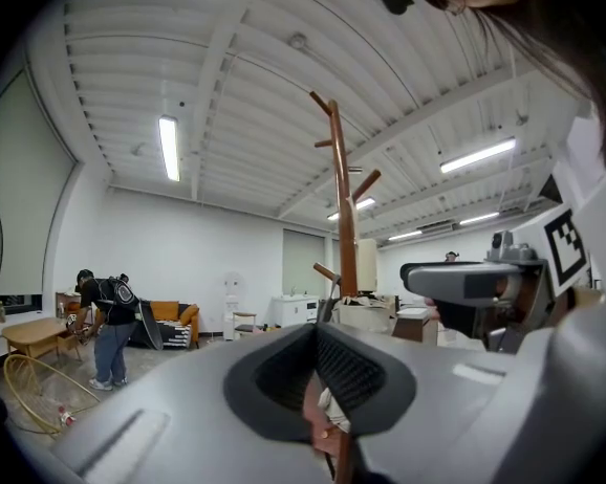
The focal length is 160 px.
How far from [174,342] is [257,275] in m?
1.98

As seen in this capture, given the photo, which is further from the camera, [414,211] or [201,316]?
[414,211]

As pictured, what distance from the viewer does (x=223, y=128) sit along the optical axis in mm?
1563

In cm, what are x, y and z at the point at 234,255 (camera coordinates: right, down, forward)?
(-142.2, 26.5, 312.3)

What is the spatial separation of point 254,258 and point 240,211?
1056 millimetres

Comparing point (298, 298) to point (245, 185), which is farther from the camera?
point (298, 298)

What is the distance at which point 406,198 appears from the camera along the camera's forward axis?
2.98 metres

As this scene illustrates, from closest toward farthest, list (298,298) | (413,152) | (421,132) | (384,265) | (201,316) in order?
(421,132), (413,152), (201,316), (298,298), (384,265)

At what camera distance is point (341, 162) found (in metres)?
0.36

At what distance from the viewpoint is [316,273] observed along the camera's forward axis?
4277 mm

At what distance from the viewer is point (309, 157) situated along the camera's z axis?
213.3 centimetres

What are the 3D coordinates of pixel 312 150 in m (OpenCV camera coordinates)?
(0.128, -1.254, 1.985)

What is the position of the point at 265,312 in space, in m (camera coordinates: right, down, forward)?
(-0.814, 1.529, 3.192)

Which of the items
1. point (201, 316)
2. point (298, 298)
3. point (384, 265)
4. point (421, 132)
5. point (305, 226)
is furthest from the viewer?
point (384, 265)

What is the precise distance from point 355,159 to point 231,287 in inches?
118.98

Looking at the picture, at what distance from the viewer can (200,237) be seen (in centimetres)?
282.2

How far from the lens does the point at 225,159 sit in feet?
6.83

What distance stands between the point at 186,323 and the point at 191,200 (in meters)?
2.21

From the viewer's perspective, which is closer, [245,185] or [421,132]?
[421,132]

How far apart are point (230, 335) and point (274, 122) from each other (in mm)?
3333

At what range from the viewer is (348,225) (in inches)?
12.43

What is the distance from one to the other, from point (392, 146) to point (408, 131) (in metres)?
0.43

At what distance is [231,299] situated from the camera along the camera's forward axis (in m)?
2.68
